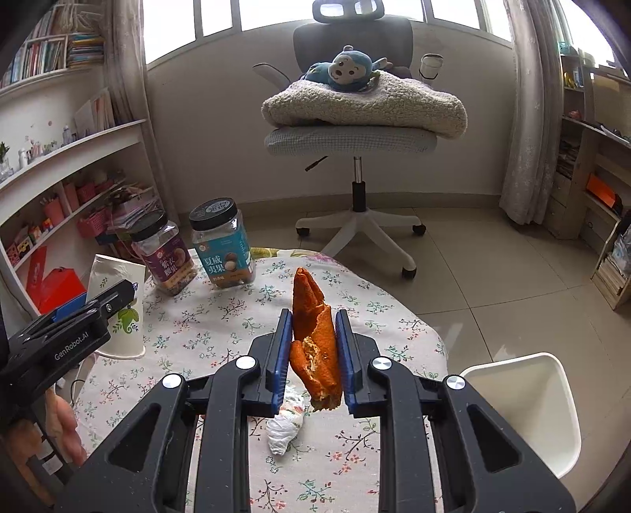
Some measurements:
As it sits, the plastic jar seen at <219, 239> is 15.4 centimeters tall.
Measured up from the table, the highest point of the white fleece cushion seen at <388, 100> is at 35.8 centimeters.
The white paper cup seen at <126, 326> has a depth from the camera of 14.6 centimeters.
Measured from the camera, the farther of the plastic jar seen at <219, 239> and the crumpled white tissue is the plastic jar.
